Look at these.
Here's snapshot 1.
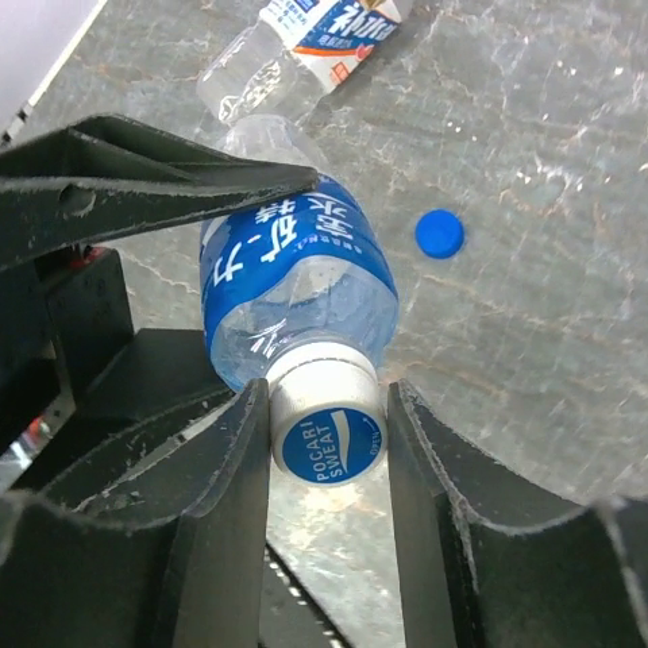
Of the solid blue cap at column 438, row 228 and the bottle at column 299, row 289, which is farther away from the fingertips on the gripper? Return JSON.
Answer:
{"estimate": "solid blue cap"}
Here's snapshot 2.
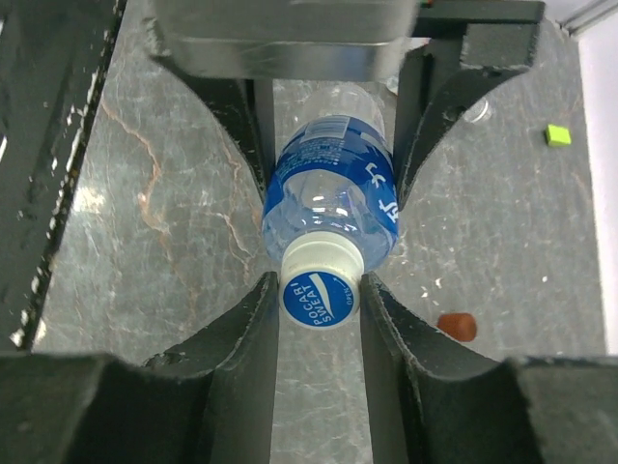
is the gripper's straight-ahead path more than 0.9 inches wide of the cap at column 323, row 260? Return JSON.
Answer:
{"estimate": false}
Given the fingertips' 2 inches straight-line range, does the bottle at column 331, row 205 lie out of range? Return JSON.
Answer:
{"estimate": false}
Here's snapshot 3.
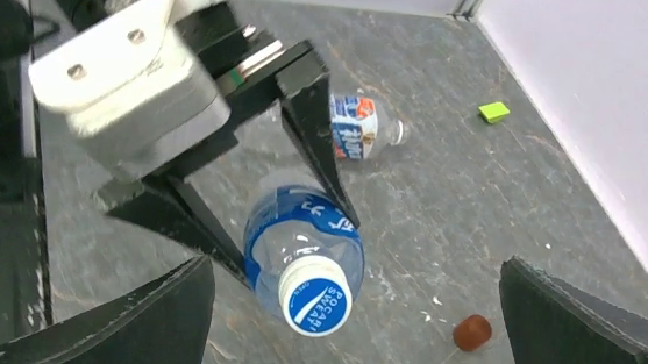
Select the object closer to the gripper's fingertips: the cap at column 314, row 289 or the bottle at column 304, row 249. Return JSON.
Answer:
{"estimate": "cap"}
